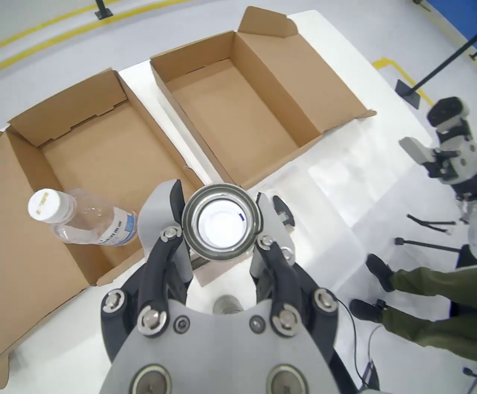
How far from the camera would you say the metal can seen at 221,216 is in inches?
I'd estimate 4.2 inches.
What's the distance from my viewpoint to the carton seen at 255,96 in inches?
Approximately 17.0 inches.
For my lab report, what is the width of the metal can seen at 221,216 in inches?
My estimate is 1.8 inches.
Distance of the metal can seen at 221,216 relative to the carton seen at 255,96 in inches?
It comes to 16.8 inches.
